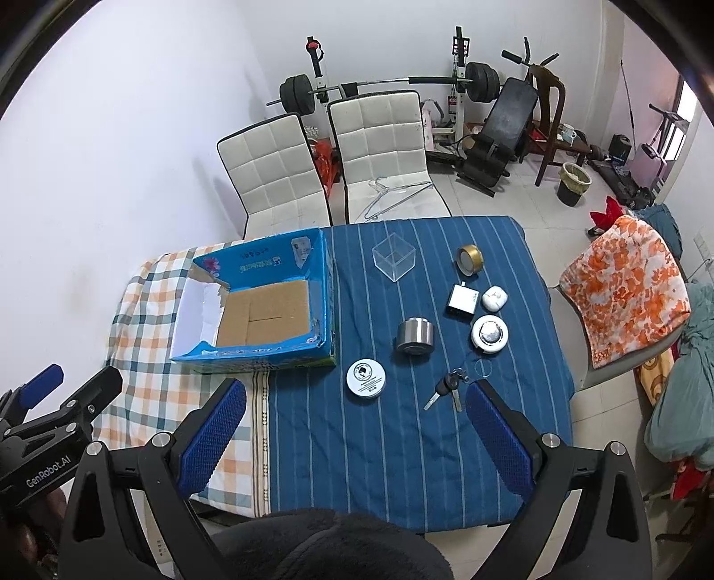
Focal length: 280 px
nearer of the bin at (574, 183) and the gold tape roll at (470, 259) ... gold tape roll
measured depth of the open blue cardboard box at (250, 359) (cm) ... 44.5
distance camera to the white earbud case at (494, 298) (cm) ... 49.2
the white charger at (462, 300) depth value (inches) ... 19.5
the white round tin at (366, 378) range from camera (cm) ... 45.2
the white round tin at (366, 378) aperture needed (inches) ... 2.7
